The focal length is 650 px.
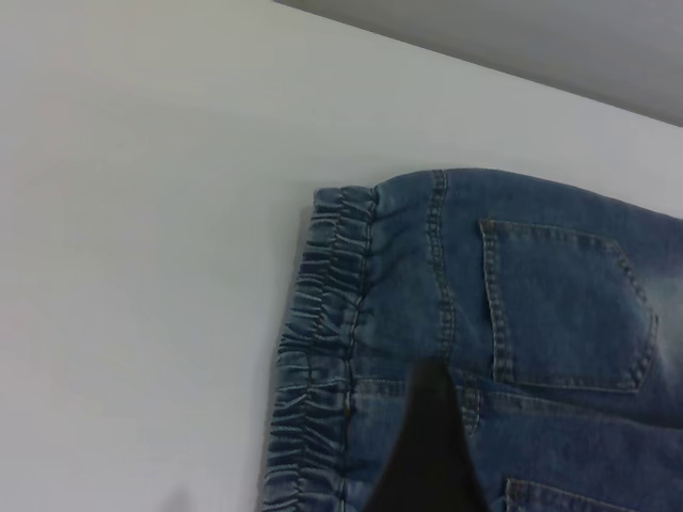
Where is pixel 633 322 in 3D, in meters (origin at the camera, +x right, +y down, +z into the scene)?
(0.200, 0.042, 0.464)

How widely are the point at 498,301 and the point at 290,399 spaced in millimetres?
160

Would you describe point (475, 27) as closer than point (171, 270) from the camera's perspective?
No

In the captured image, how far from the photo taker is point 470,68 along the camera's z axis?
548 mm

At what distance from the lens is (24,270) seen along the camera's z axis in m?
0.37

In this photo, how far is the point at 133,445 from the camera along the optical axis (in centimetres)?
34.6

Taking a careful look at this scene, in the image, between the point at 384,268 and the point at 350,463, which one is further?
the point at 384,268

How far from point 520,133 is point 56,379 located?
38.4 cm

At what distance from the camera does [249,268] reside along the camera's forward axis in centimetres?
40.9

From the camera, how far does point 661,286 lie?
48.8 centimetres

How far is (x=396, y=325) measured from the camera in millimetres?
396

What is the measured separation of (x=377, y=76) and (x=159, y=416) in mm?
305

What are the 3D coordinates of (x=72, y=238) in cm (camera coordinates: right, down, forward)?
(-16.1, -1.4, 38.4)

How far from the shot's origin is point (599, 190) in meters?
0.53

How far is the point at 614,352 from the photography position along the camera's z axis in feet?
1.47

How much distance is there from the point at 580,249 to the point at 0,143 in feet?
1.28

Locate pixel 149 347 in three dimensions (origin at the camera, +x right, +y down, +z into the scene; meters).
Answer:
(-0.112, 0.048, 0.370)

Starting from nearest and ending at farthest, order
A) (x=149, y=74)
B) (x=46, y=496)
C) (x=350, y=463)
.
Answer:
(x=350, y=463) → (x=46, y=496) → (x=149, y=74)

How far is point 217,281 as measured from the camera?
399mm

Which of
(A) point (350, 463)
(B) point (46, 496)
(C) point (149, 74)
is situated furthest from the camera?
(C) point (149, 74)

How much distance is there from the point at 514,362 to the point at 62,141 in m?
0.32

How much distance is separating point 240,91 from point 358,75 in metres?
0.10

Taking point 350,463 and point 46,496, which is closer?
point 350,463
